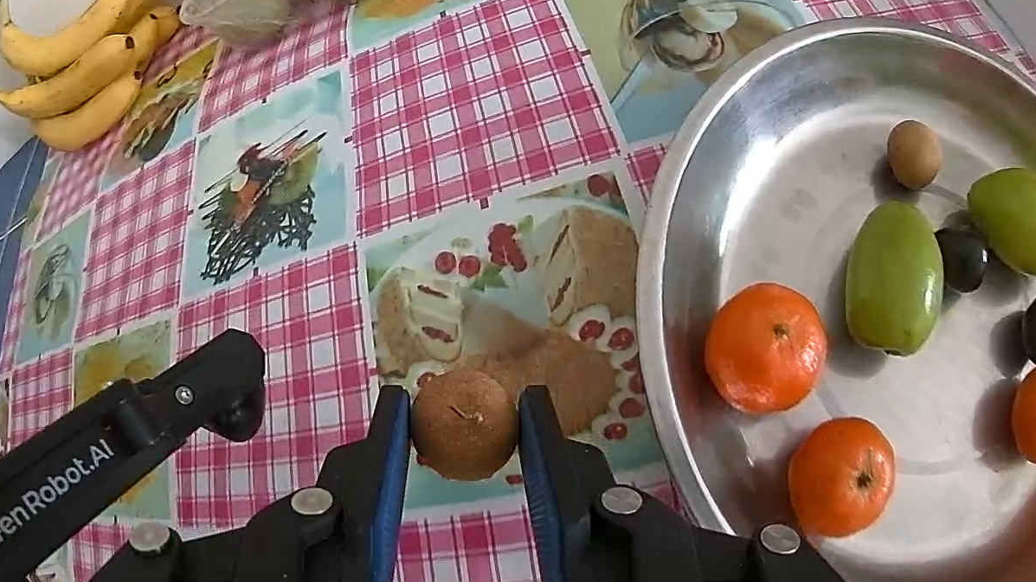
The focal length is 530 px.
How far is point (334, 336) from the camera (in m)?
0.23
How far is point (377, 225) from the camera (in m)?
0.24
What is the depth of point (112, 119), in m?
0.39
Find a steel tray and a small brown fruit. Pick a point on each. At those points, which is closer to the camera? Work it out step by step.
Steel tray: pixel (762, 138), depth ≈ 17.8 cm
Small brown fruit: pixel (462, 436), depth ≈ 11.2 cm
Comparison: 11.2 < 17.8
Closer: small brown fruit
